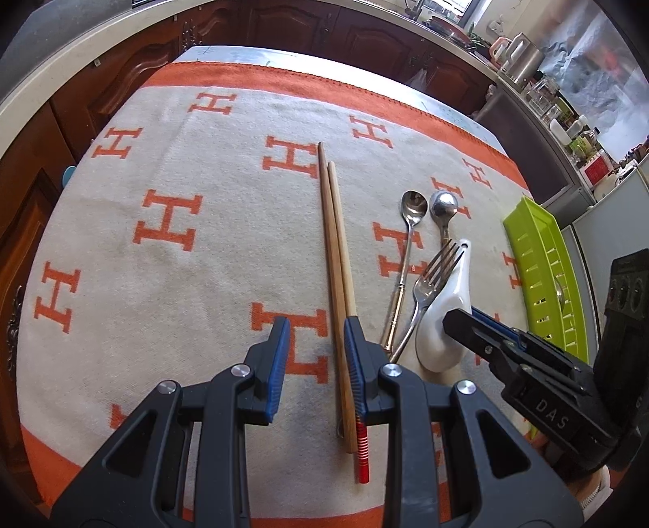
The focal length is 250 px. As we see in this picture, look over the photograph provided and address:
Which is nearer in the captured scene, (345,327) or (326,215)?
(345,327)

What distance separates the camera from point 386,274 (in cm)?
17.3

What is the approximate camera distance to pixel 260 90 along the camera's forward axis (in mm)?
235

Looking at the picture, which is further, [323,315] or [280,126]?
[280,126]

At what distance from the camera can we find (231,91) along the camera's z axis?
223 millimetres

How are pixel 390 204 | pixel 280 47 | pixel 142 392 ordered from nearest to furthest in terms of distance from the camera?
pixel 142 392 < pixel 390 204 < pixel 280 47

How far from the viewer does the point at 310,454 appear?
0.359ft

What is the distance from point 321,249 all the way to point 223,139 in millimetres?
129

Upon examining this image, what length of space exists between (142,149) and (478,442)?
26.9cm

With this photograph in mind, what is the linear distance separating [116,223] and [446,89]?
119.9 cm

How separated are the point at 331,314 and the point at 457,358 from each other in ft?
0.32

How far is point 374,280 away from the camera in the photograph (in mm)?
168

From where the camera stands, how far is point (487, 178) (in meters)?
0.29

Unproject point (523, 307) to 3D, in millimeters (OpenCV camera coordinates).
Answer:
(230, 58, 204)

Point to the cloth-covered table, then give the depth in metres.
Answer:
[162,284], 0.129 metres

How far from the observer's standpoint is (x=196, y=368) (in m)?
0.12

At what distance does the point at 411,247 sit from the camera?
0.19 metres

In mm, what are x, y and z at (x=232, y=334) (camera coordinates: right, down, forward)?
(-48, 44, 130)
